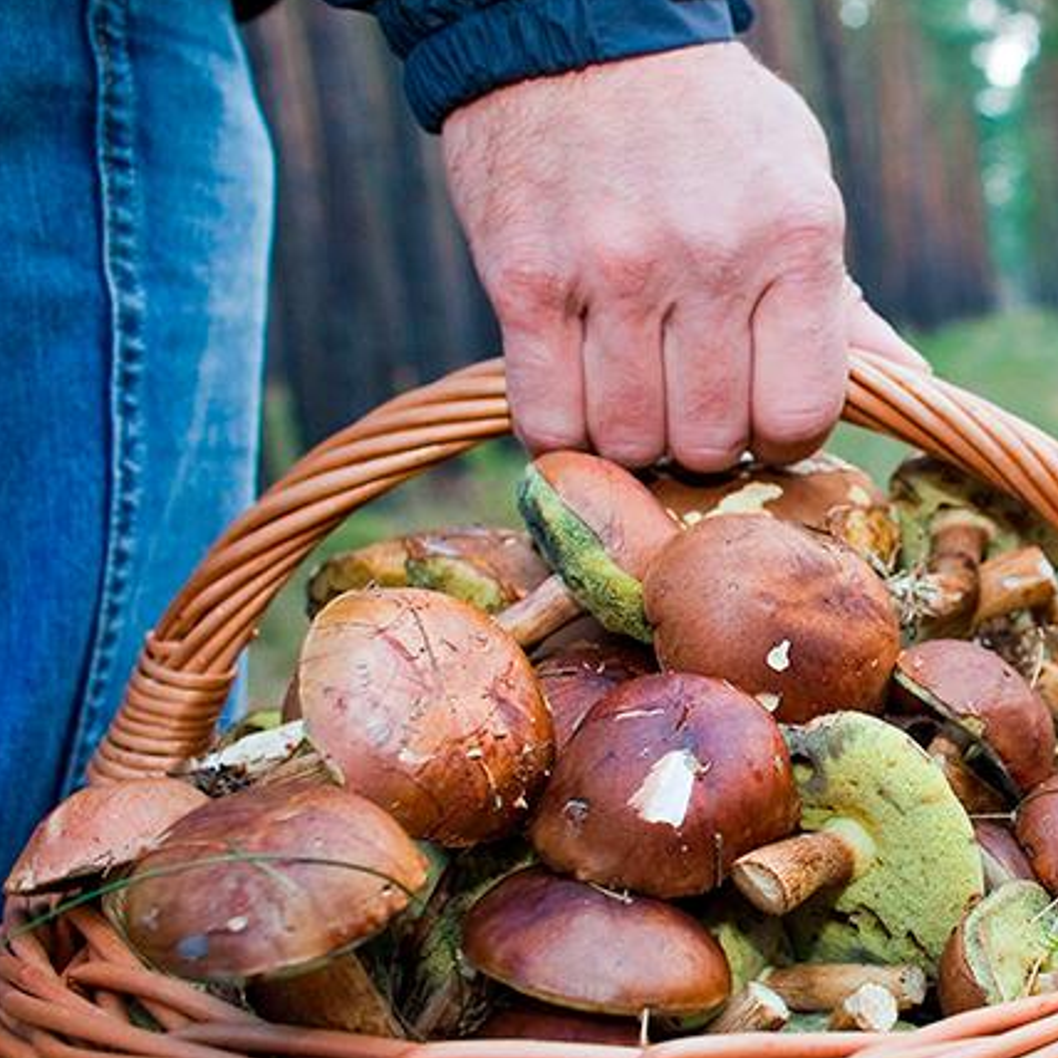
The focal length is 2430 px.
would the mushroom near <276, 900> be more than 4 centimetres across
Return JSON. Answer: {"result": true}
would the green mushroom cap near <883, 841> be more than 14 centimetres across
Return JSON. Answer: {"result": false}
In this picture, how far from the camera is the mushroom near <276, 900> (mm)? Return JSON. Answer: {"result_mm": 562}
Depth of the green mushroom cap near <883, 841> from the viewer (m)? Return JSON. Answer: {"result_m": 0.692}
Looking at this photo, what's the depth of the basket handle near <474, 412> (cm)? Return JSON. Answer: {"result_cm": 76.3}
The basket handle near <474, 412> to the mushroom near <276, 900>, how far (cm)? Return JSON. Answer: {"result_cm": 24.0}
